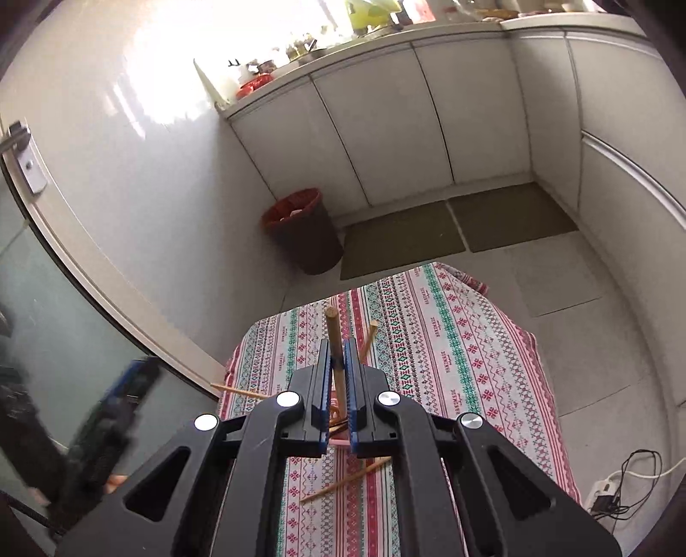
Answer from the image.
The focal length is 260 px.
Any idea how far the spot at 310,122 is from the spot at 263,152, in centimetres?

Approximately 24.9 cm.

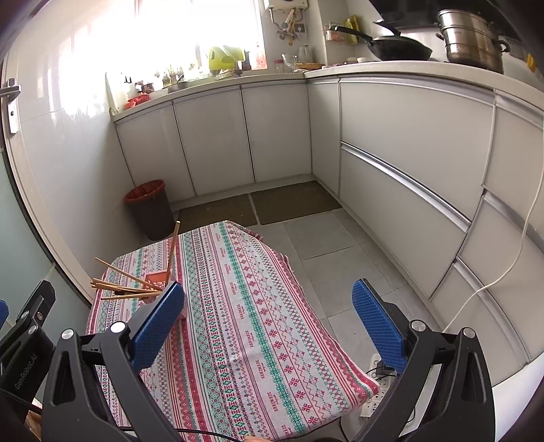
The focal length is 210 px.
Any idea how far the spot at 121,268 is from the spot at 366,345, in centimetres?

Approximately 84.0 cm.

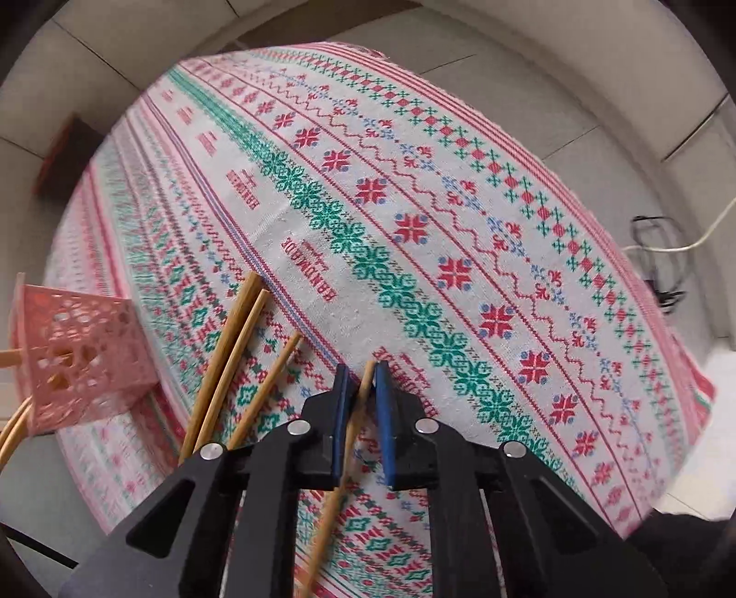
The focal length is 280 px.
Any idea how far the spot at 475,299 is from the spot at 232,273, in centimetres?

Approximately 11.4 cm.

